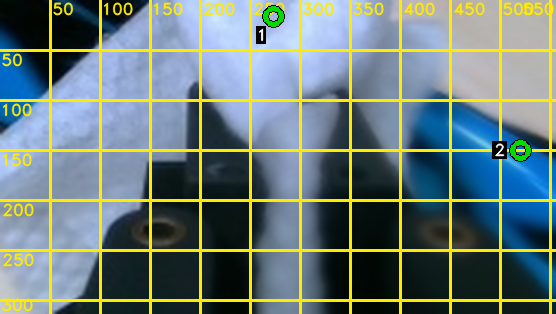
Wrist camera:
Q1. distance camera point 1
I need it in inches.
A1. ~3.6 in

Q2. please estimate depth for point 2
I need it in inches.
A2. ~4.1 in

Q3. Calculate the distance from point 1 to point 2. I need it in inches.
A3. ~1.7 in

